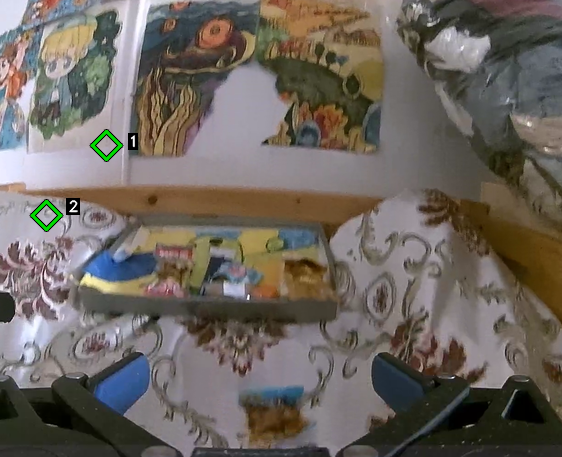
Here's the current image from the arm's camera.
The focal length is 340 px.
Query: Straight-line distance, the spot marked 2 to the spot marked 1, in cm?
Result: Straight line: 24.7 centimetres.
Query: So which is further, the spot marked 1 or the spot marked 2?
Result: I'd go with the spot marked 1.
